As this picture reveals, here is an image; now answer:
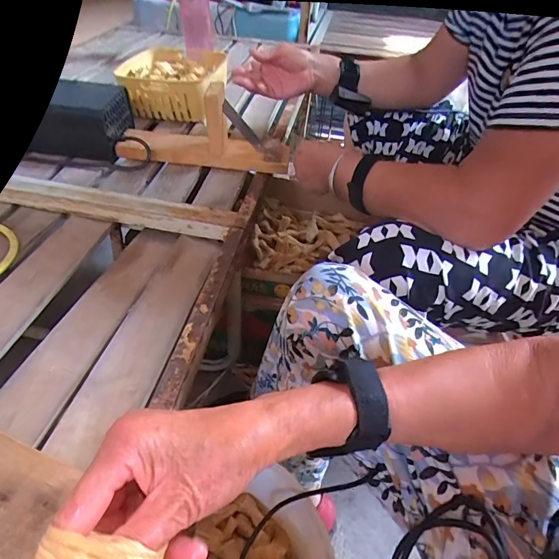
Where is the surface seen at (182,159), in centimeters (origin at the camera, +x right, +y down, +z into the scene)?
(-15.6, -19.2, 65.4)

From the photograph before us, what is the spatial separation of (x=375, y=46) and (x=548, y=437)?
1356 mm

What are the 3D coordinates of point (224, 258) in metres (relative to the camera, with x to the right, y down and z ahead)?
(-0.069, -0.027, 0.512)

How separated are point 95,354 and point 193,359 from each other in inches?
3.82

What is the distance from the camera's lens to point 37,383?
0.366 metres

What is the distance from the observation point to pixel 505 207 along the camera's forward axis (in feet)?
1.315

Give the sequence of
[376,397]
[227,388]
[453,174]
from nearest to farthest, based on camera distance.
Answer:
[376,397] < [453,174] < [227,388]

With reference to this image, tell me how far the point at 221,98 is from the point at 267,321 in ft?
1.183

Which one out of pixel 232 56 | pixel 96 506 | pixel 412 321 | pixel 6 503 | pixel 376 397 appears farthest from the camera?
pixel 232 56

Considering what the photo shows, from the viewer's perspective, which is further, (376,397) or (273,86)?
(273,86)

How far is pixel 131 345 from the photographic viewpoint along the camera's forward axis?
40.1 centimetres

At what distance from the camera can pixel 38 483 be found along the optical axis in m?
0.283

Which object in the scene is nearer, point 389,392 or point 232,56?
point 389,392

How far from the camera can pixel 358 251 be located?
1.453 feet

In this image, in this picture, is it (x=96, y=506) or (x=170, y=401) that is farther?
(x=170, y=401)

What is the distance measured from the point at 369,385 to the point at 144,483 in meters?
0.137

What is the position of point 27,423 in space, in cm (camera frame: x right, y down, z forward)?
(-20.9, 11.9, 33.7)

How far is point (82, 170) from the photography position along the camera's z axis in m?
0.641

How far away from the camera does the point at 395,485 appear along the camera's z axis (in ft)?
1.033

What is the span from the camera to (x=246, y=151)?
0.653m

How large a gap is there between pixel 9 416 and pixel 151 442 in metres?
0.210

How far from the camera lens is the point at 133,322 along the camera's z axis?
1.400 ft

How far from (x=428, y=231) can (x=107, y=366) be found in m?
0.357
